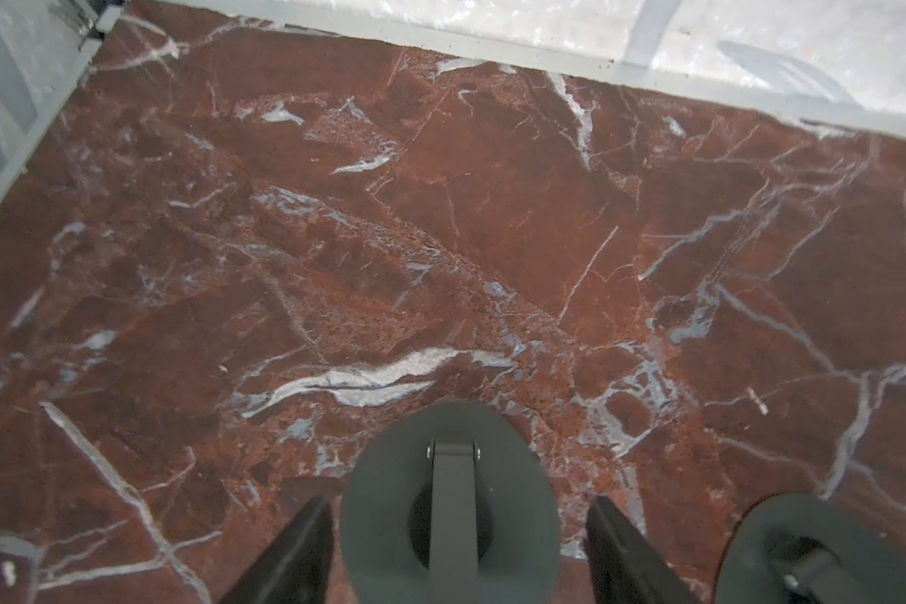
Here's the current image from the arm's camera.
(1) How far would my fingertips travel in a straight line to get to the empty grey stand located at [387, 511]?
Solution: 72 mm
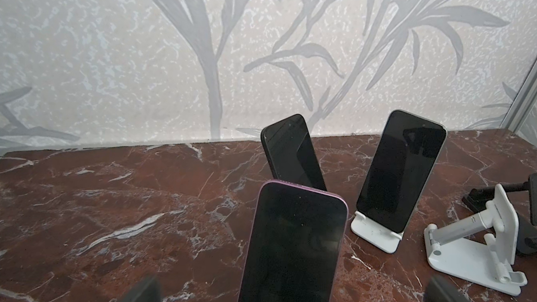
(2) How far would my fingertips travel in a straight line to get to the purple phone located at [296, 240]?
Solution: 114 mm
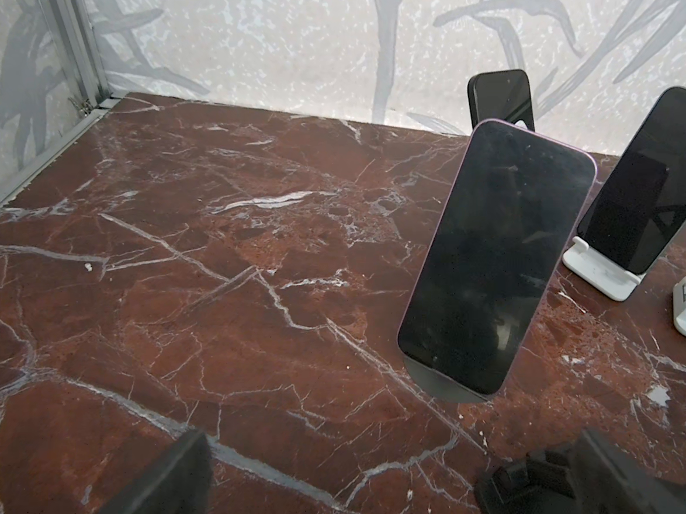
(3) How far would my fingertips travel in a straight line to get to the white stand located at [600, 268]?
Solution: 356 mm
